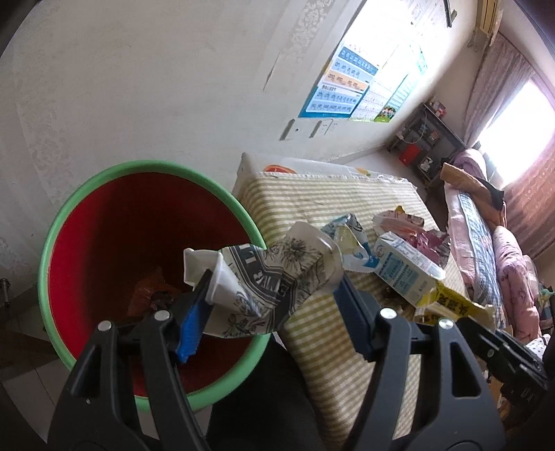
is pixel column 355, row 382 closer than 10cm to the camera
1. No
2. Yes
1
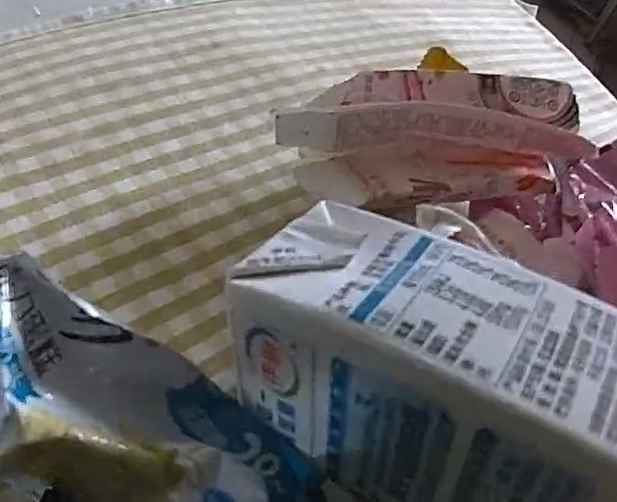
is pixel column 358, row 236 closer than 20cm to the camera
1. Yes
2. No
1
